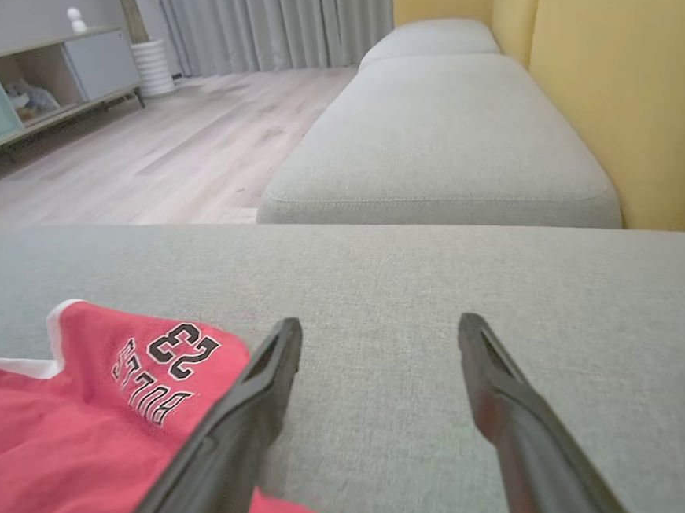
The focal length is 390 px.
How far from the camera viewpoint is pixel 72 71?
2387mm

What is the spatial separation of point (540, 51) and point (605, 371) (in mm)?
1245

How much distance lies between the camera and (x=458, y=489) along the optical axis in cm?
18.2

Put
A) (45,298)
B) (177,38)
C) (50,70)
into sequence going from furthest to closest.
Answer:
(177,38)
(50,70)
(45,298)

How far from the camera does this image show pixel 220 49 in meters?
3.687

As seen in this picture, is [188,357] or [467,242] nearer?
[188,357]

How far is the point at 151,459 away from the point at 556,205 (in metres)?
0.542

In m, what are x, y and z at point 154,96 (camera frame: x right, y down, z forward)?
(-1.440, -1.226, 3.221)

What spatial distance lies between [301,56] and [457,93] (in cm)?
307.4

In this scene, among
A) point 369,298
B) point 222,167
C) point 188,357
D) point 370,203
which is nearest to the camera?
point 188,357

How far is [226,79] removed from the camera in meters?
3.580

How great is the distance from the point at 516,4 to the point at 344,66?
217.2 centimetres

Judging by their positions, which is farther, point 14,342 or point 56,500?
point 14,342

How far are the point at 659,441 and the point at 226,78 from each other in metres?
3.946

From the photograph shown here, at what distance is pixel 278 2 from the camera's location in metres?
3.402

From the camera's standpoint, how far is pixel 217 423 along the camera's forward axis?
0.073 m

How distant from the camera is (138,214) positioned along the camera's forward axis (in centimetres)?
146.5

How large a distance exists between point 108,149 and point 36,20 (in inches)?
41.93

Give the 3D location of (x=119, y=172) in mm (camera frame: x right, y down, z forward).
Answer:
(-1001, -375, 1870)

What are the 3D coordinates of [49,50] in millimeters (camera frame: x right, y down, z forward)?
(-1622, -1141, 2340)

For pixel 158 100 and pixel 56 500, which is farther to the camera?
pixel 158 100

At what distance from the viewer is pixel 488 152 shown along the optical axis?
0.609 meters

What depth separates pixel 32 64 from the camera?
2405 mm
